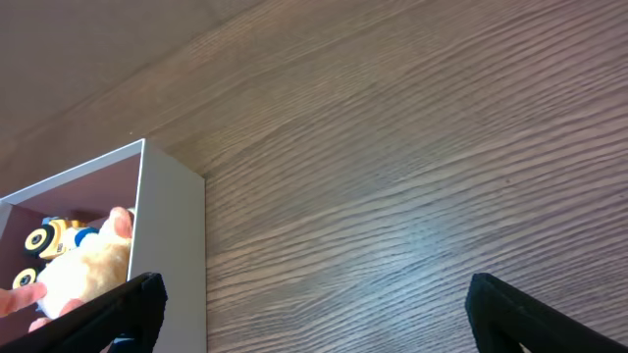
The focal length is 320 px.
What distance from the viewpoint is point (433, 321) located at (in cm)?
23.2

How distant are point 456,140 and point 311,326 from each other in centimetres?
20.5

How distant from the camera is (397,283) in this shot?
0.25 metres

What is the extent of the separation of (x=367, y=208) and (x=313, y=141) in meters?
0.10

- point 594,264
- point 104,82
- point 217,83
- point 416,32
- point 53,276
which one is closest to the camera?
point 594,264

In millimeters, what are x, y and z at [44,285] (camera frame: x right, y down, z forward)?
(-247, 103, 292)

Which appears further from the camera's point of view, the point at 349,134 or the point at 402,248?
the point at 349,134

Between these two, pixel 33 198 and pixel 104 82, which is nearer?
pixel 33 198

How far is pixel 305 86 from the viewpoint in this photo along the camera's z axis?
1.256ft

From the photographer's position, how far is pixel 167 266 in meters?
0.27

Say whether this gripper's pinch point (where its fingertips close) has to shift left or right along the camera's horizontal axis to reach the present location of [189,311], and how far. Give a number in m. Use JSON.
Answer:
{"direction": "left", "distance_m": 0.105}

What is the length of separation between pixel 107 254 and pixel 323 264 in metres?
0.20

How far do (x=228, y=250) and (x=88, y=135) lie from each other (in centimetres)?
35.5

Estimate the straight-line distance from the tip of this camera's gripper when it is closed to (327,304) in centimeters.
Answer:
18.4

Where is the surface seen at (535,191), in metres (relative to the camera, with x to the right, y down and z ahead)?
(0.175, 0.013, 0.247)

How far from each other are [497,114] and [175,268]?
1.040 ft

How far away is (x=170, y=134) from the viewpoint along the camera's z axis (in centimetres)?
43.2

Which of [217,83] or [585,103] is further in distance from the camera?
[217,83]

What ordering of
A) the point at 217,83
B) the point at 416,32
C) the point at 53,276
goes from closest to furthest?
the point at 53,276
the point at 416,32
the point at 217,83

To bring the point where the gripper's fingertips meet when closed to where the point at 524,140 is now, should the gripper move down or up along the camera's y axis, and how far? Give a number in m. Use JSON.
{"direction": "up", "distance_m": 0.064}

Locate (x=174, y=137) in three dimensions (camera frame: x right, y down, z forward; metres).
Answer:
(-0.184, -0.050, 0.426)

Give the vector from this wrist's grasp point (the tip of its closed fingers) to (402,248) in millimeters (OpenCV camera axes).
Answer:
(76, 26, 168)

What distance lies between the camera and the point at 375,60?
0.36m

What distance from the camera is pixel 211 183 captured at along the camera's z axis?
366 millimetres

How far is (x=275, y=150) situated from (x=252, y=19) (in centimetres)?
25.5

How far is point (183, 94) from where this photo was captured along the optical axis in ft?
1.52

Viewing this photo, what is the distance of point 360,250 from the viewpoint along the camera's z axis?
27.3 cm
